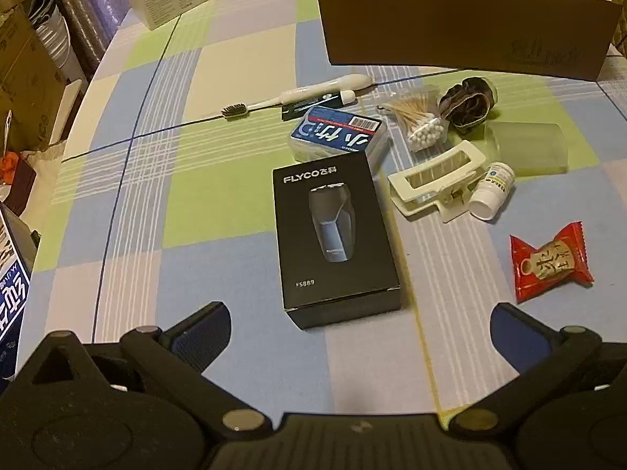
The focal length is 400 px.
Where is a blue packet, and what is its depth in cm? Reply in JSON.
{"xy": [338, 133], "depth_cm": 37.2}
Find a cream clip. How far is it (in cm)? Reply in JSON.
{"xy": [436, 181], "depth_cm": 34.1}
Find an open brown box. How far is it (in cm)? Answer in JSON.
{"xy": [466, 13], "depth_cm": 39.9}
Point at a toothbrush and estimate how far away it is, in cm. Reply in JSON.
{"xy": [326, 87], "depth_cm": 43.4}
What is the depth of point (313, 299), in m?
0.270
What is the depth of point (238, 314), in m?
0.311
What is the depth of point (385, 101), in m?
0.428
